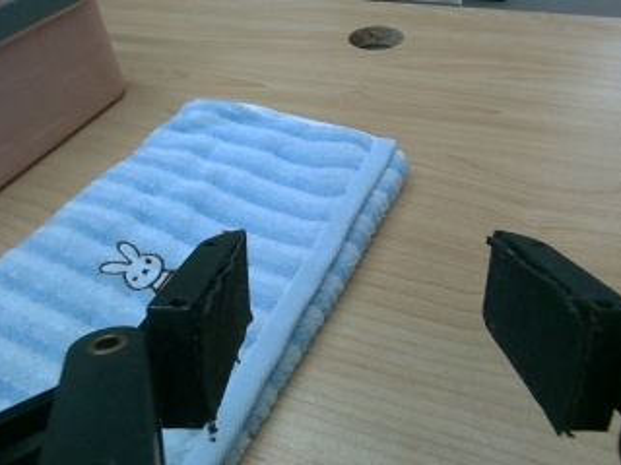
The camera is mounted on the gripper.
Input: I'd like the distance from the camera to the surface at x=319, y=157. Answer in cm. No need to be exact. Don't use digits.
Output: Twenty-four centimetres
Input: The surface at x=84, y=198 is how far from the camera (cm)? No need to be exact. Don't use digits.
Output: Twenty-three centimetres
Input: Find a small embroidered rabbit and give the pixel.
Output: x=130, y=264
